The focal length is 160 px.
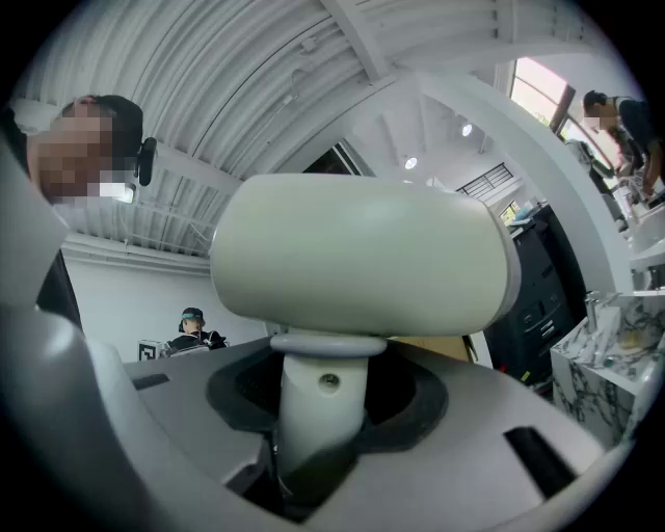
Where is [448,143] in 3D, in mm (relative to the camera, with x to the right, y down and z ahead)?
(4126, -4110, 3912)

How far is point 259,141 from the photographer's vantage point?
3.890ft

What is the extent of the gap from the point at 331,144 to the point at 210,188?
1.369 metres

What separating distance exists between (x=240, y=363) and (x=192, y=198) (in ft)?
7.103

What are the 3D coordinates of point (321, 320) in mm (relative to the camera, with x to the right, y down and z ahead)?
(-3, 24, 60)

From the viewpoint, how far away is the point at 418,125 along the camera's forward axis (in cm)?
334.5

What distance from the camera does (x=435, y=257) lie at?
0.161 ft

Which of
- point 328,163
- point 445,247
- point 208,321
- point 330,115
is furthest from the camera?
point 208,321

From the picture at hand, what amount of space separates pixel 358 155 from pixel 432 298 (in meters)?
1.364

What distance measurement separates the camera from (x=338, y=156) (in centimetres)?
141.8

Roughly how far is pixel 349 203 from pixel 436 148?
674.9 cm

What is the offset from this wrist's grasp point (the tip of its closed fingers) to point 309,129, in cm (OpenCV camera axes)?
(-16.8, -115.3, 96.4)

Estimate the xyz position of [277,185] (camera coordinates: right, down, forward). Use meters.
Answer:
(-0.022, -0.032, 0.061)

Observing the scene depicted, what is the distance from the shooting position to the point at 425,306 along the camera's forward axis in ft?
0.170

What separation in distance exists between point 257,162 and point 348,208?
5.969 ft

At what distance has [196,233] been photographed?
181.7cm

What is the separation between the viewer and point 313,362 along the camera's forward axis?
0.199 ft

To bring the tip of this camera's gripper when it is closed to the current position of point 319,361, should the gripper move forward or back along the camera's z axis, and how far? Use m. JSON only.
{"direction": "back", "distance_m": 0.046}

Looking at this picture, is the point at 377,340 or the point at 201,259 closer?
the point at 377,340

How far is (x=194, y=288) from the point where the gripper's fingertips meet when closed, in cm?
279.5

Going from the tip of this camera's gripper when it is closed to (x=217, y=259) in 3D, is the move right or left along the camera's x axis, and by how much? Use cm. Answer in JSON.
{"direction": "left", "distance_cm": 4.0}

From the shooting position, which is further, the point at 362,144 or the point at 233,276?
the point at 362,144

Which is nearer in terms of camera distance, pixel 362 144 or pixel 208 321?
pixel 362 144

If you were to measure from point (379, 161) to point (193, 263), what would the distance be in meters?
2.567

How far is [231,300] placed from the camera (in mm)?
63

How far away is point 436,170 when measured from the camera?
4261 millimetres

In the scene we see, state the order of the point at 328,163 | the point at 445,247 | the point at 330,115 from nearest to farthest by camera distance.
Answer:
the point at 445,247, the point at 330,115, the point at 328,163
